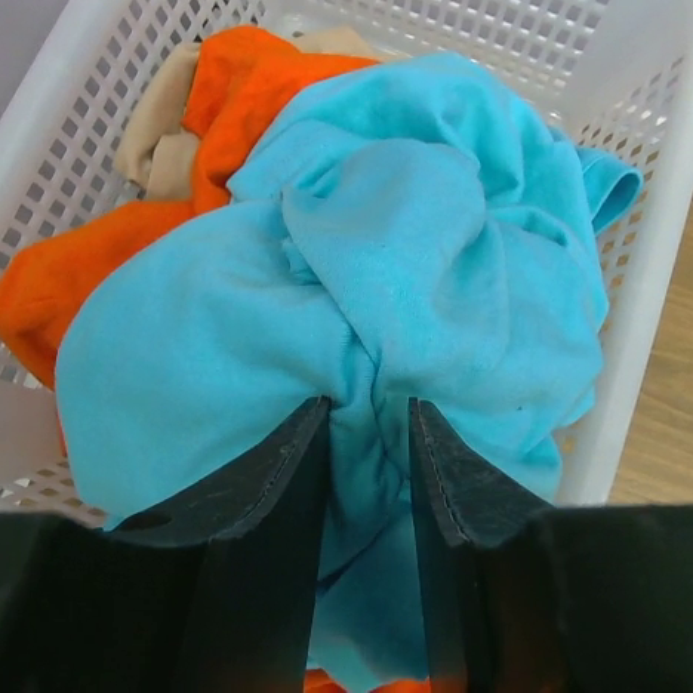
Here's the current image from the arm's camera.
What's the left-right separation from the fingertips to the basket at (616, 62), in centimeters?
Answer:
12.6 centimeters to the right
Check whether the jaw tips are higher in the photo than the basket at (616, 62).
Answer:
no
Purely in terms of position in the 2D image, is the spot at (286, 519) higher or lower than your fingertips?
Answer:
lower
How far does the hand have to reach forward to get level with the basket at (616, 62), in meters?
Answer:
0.227 meters
